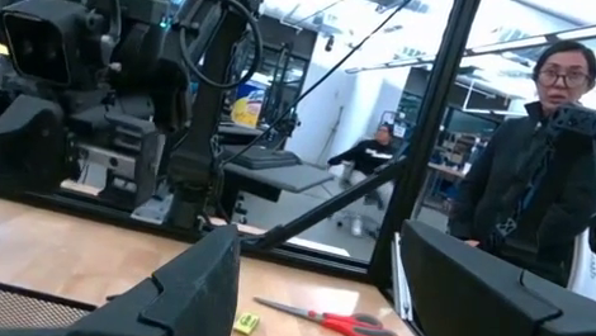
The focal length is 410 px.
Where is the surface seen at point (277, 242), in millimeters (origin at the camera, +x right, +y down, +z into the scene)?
(-36, 126, 697)

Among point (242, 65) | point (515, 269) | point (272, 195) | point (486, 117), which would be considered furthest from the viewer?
point (486, 117)

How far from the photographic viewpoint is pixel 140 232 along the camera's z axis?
25.23 inches

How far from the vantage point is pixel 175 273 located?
7.5cm

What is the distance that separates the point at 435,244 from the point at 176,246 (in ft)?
1.95

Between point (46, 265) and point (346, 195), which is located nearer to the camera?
point (46, 265)

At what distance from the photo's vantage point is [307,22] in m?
4.74

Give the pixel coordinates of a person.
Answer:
(542, 173)

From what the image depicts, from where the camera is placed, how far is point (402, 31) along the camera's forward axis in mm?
4736

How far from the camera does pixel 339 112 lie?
504.6 centimetres

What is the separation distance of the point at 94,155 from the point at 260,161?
102.4cm

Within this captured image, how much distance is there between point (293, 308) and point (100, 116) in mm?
379

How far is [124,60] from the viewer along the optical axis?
31.8 cm

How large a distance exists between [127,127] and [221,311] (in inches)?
7.57

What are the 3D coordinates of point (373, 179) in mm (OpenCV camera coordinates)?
(126, 19, 699)

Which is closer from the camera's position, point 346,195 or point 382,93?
point 346,195

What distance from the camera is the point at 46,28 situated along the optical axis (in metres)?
0.25

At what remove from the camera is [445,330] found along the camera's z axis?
0.08m
